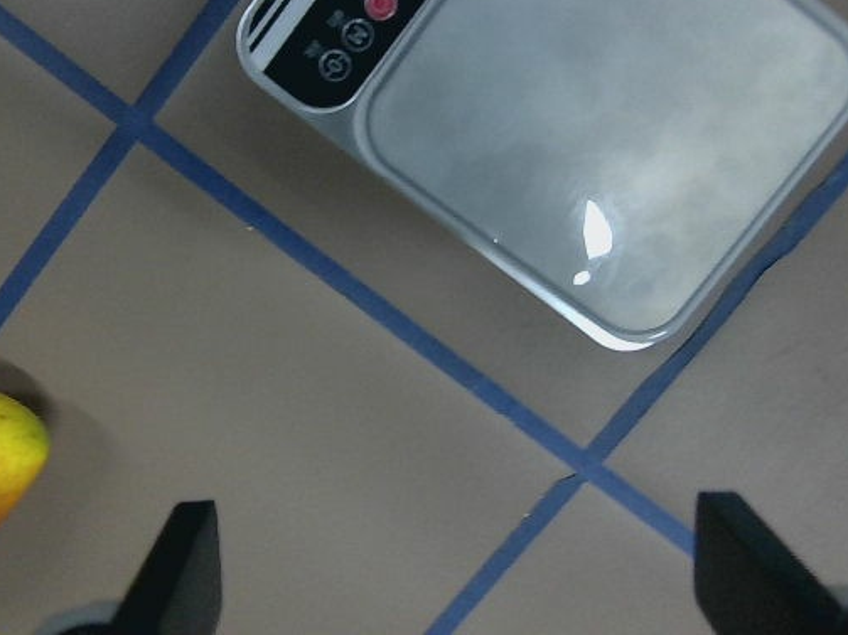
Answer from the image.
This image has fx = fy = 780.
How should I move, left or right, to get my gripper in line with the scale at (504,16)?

right

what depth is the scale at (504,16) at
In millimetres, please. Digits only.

278

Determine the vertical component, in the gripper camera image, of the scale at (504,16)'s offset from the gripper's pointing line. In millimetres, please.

121 up

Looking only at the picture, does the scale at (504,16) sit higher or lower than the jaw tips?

higher

